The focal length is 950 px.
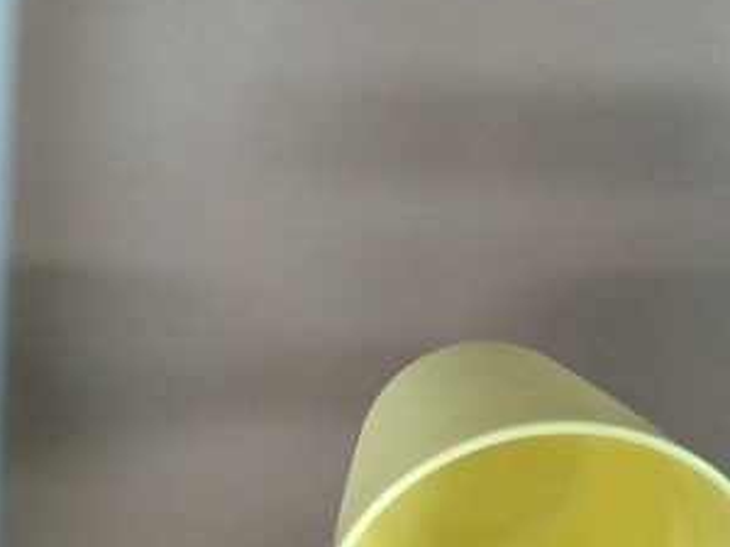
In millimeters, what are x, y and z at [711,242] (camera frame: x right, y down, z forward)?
(125, -11, 339)

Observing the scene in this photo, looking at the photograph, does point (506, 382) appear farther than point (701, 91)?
No

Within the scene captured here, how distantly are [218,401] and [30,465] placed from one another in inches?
2.88

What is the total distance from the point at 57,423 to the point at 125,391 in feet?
0.091

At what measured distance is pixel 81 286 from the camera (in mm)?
335

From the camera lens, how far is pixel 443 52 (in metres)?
0.323

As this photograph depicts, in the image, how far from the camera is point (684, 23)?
1.063 ft

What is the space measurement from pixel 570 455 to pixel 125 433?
6.76 inches

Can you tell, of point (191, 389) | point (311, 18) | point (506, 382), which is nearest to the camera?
point (506, 382)

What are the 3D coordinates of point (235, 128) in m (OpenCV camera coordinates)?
(-0.044, -0.050, 0.326)

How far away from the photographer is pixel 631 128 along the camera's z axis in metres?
0.330

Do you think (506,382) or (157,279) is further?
(157,279)

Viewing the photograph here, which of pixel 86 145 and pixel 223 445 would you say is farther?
pixel 223 445

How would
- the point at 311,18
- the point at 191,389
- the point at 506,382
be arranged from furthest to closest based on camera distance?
1. the point at 191,389
2. the point at 311,18
3. the point at 506,382

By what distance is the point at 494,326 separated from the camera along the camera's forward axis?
34.2cm

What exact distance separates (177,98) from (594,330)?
0.555ft

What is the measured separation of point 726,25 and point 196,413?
232 mm

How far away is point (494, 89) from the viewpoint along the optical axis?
32.6 centimetres

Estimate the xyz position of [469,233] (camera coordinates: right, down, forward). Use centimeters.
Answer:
(3.7, -1.4, 33.5)

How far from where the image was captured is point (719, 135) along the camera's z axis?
1.088ft

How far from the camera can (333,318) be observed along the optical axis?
0.340 m

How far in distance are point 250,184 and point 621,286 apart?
138 millimetres

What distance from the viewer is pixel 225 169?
32.9 cm
